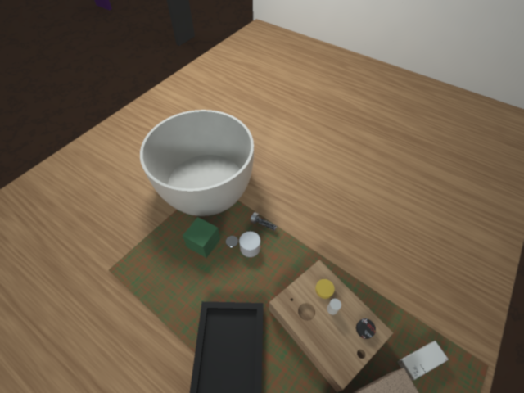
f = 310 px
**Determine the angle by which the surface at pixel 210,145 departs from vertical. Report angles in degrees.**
19

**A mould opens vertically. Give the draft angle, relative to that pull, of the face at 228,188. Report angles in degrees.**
2

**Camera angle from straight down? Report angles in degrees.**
36

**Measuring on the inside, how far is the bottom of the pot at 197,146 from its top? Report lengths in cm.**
10

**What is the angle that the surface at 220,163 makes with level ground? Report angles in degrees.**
0

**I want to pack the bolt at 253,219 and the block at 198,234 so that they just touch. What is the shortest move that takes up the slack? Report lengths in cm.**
6

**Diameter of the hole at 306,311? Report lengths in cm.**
2

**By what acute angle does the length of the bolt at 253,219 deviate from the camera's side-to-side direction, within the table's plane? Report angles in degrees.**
31

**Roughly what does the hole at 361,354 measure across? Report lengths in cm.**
1

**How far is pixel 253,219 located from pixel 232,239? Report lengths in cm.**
5

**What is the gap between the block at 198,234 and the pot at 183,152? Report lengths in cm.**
1

